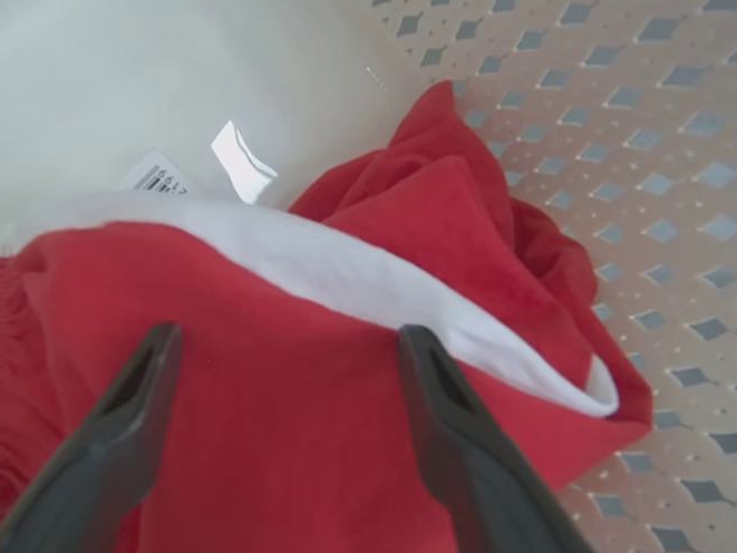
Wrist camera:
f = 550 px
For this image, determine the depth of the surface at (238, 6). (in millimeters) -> The camera is separated from the surface at (238, 6) by 175 millimeters.
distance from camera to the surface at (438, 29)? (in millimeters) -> The surface at (438, 29) is at a depth of 172 millimeters.
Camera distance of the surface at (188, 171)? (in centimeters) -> In camera coordinates, the surface at (188, 171) has a depth of 17.2 centimeters.
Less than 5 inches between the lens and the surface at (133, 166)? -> nope
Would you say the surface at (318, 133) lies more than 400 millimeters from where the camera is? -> nope
